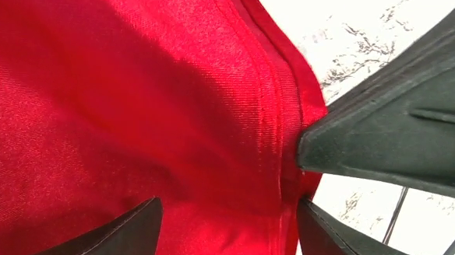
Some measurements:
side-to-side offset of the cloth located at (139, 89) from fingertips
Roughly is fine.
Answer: 4 cm left.
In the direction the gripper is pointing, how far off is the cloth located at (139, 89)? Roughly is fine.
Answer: 5 cm.
